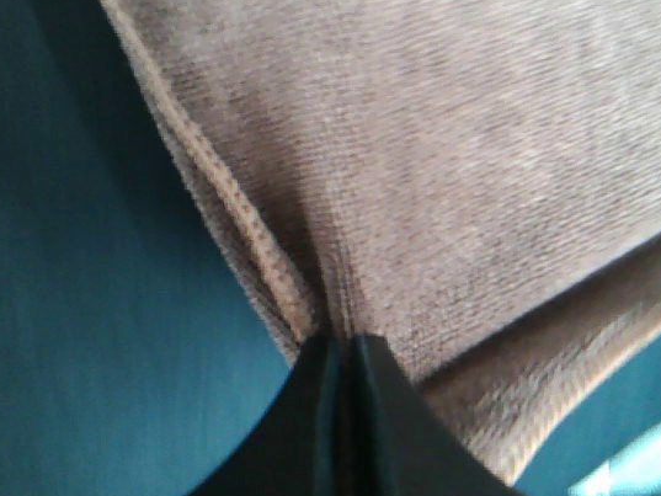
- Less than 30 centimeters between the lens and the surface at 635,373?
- yes
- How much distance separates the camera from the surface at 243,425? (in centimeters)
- ~16.3 centimeters
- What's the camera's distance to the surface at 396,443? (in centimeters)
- ~8.1 centimeters
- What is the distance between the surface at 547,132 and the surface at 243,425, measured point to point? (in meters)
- ~0.119 meters
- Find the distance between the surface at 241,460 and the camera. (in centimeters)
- ~7.7 centimeters
